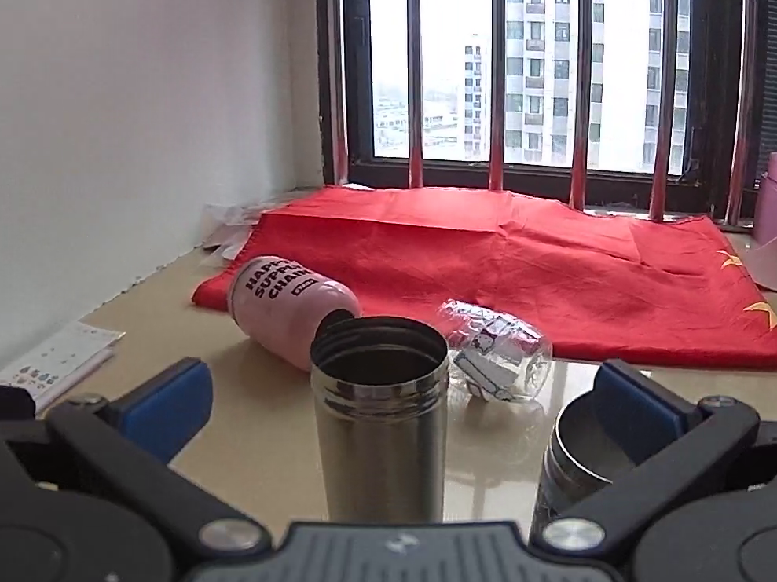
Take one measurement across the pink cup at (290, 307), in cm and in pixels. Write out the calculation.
Actual span: about 8.0 cm
Endpoints: (266, 348), (312, 271)
Apparent span = sqrt((312 - 266)^2 + (348 - 271)^2) = 90 px
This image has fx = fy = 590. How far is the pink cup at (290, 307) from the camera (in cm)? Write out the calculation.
Depth = focal length * actual span / apparent span = 590 * 8.0 / 90 = 52.4 cm
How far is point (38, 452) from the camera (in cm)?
7.4
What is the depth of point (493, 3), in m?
0.824
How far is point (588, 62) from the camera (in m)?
0.821
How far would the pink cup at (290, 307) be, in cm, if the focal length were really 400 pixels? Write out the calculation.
Depth = focal length * actual span / apparent span = 400 * 8.0 / 90 = 35.6 cm
